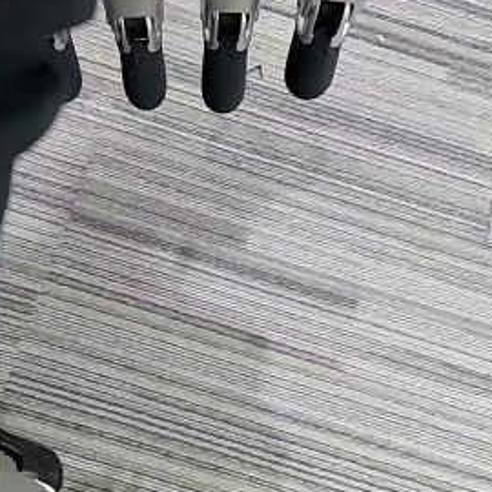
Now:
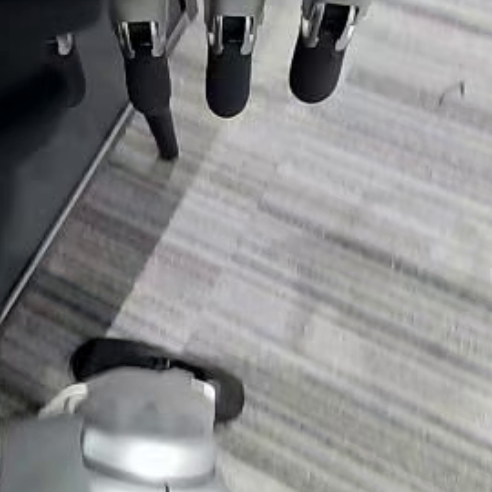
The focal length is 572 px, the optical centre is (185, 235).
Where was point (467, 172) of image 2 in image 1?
[271, 157]
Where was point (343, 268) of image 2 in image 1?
[163, 272]
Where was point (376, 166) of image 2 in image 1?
[185, 160]
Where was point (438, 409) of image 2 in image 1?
[266, 399]
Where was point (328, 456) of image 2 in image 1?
[169, 469]
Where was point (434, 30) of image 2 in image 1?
hidden
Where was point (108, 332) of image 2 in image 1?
out of view
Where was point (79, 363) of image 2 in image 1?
out of view
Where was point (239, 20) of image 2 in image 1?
on the gripper
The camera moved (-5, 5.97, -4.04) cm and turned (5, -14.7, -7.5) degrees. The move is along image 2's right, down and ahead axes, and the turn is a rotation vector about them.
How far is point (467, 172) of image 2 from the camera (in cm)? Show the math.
Same point in image 1: (271, 157)
Lens distortion: small
Without the rotation = (271, 157) rotated by (-5, 14.7, 7.5) degrees = (436, 226)
Parallax in y = 226 - 172 = 54 px
Pixels from centre = 226 - 235 = -9 px
Depth = (focal length * move down - pixels from centre * move ahead) / parallax = (572 * 5.97 - (-9) * (-4.04)) / 54 = (3414.84 - 36.36) / 54 = 3378.48 / 54 = 62.6 cm
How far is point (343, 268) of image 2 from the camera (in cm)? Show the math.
Same point in image 1: (163, 272)
Lens distortion: small
Without the rotation = (163, 272) rotated by (-5, 14.7, 7.5) degrees = (304, 331)
Parallax in y = 331 - 268 = 63 px
Pixels from centre = 331 - 235 = 96 px
Depth = (focal length * move down - pixels from centre * move ahead) / parallax = (572 * 5.97 - 96 * (-4.04)) / 63 = (3414.84 - (-387.84)) / 63 = 3802.68 / 63 = 60.4 cm
